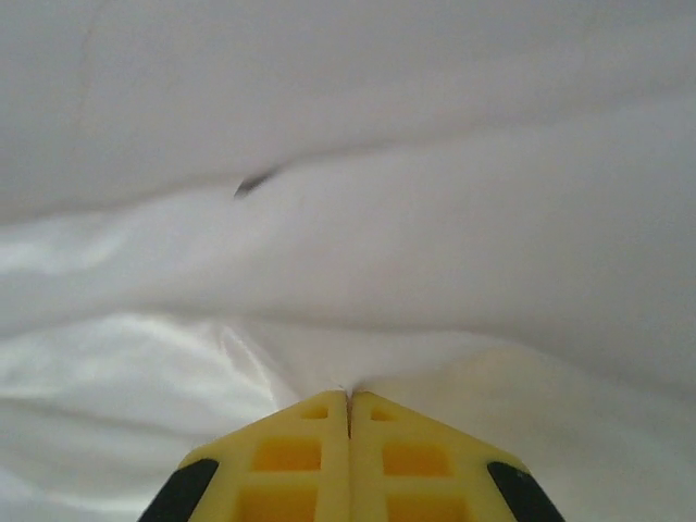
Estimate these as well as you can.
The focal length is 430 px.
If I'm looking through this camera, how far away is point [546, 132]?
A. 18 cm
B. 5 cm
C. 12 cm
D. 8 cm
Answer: C
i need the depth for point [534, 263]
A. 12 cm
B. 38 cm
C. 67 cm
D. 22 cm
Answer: A
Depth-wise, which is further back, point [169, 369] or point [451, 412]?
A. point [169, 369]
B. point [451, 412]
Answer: A
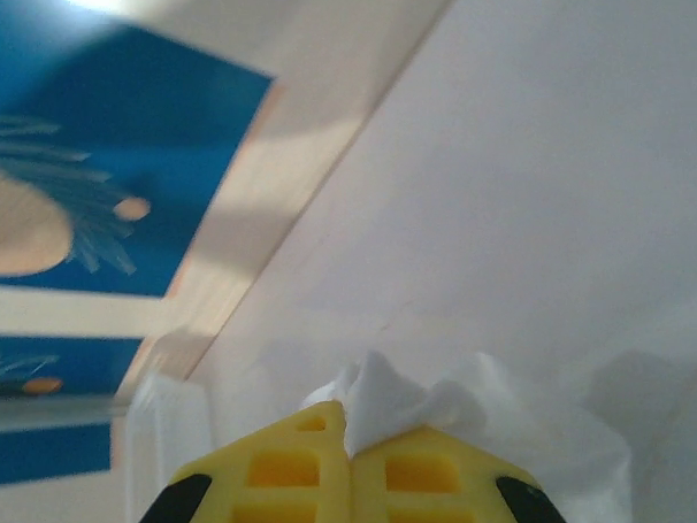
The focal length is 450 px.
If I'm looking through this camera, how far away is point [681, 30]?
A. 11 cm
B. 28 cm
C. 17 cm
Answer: B
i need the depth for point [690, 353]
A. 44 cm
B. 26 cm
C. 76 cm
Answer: B
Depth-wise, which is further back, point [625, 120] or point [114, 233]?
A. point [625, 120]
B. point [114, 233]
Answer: B
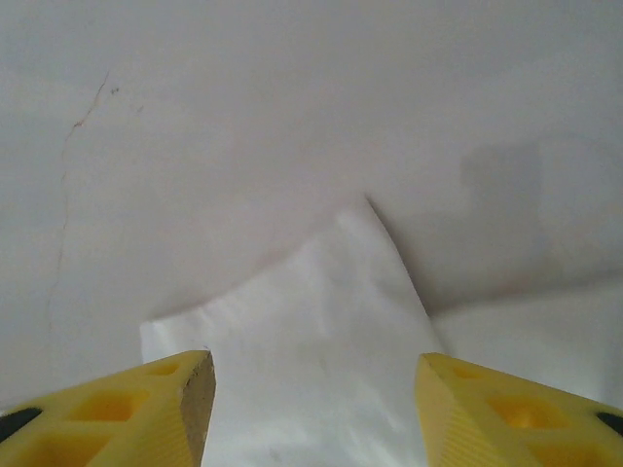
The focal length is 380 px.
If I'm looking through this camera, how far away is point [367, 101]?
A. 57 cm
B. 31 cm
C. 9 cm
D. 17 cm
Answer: D
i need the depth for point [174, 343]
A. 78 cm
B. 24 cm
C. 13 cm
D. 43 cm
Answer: B
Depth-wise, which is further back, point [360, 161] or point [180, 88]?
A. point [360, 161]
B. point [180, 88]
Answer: B
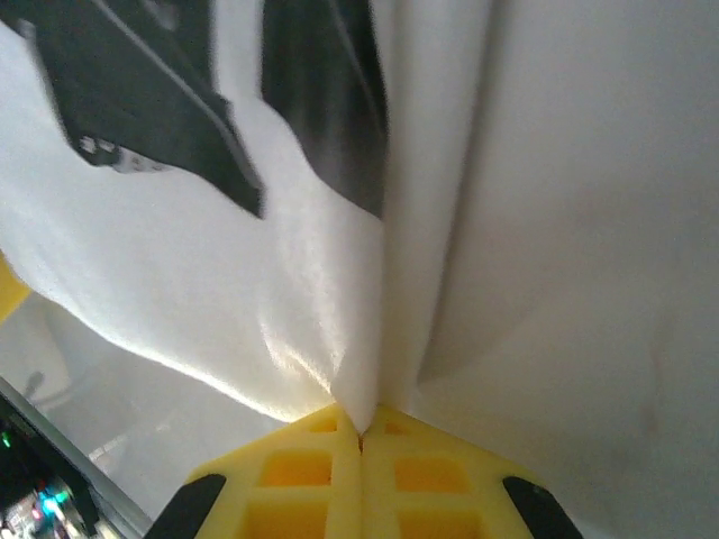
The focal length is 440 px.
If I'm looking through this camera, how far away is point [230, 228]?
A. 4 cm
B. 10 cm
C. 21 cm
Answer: B
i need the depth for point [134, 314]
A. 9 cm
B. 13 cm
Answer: B
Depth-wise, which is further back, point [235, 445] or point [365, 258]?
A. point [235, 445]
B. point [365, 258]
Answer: A
